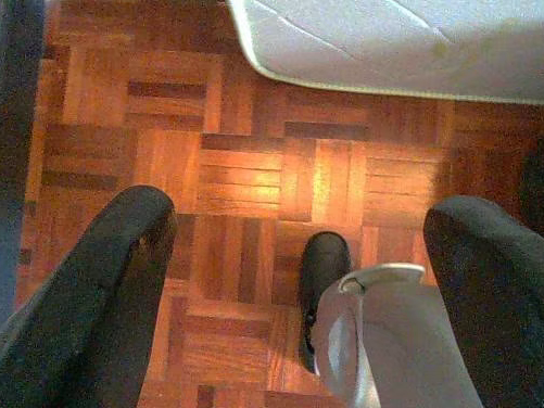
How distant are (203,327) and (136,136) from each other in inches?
11.98

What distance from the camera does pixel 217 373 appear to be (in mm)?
652

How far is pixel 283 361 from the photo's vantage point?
646mm

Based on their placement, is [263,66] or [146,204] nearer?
[146,204]

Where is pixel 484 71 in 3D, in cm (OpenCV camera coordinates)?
(24.7, -15.5, 50.9)

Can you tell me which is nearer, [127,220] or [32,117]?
[127,220]

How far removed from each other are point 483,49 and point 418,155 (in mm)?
218

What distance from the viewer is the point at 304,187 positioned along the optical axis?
2.144 feet

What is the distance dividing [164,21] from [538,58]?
1.691 feet

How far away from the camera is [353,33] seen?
1.414ft

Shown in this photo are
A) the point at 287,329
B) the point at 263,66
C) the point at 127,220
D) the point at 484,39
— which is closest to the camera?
the point at 127,220

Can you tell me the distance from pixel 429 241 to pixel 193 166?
58.6 cm

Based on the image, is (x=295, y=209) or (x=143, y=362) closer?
(x=143, y=362)

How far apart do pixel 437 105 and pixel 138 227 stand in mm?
641

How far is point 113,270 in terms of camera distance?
0.219 ft

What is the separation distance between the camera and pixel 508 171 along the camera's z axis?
0.635 m

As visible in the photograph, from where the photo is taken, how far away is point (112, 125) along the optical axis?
67.6cm

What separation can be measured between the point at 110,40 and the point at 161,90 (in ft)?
0.385

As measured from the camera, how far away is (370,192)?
0.647 meters

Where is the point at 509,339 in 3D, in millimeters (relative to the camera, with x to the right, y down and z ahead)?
(38, 22, 72)

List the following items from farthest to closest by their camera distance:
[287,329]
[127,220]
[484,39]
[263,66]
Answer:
[287,329] → [263,66] → [484,39] → [127,220]

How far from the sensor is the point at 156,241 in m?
0.087

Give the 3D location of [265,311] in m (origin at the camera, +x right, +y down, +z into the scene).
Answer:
(-0.010, 0.157, 0.651)
